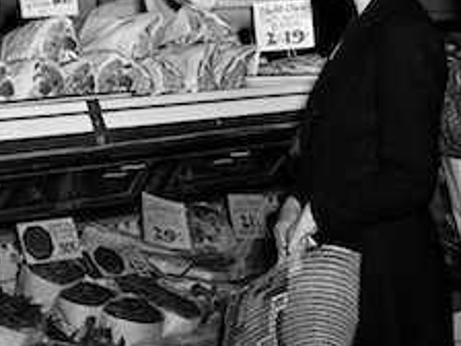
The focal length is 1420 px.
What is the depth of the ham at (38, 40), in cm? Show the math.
Edge pixels: (0, 44), (78, 44)
Physical span ≈ 20.3 cm
Span in the image = 78 - 0 = 78 px
Distance = focal length · physical span / span in the image = 1420 · 20.3 / 78 = 369.6 cm
